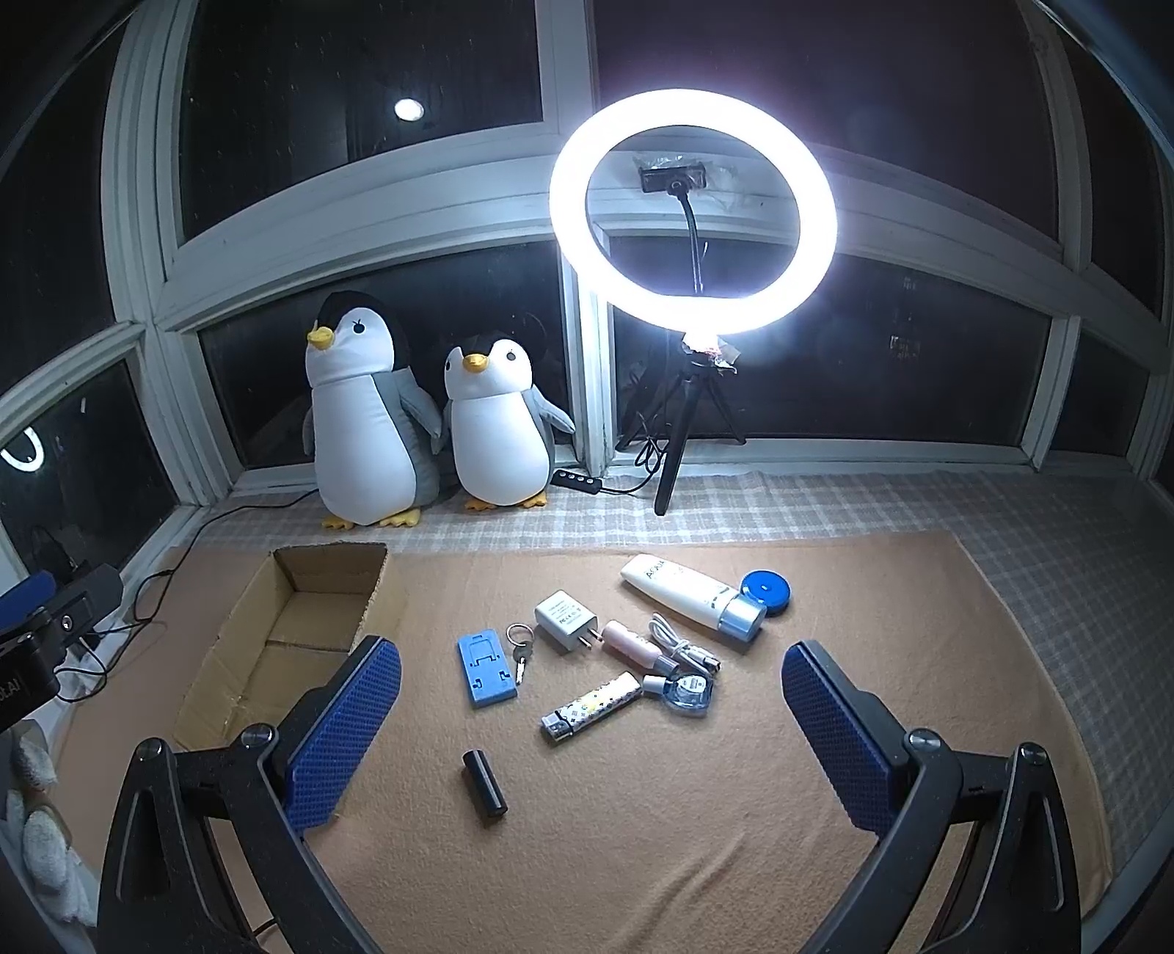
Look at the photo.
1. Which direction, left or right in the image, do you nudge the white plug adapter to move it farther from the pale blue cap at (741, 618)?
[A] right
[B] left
[B] left
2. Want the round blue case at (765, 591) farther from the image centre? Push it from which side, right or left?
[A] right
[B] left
[B] left
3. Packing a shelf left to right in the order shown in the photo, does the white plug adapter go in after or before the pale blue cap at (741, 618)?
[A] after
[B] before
[B] before
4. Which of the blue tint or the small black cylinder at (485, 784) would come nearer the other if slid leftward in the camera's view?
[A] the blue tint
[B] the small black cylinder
[A] the blue tint
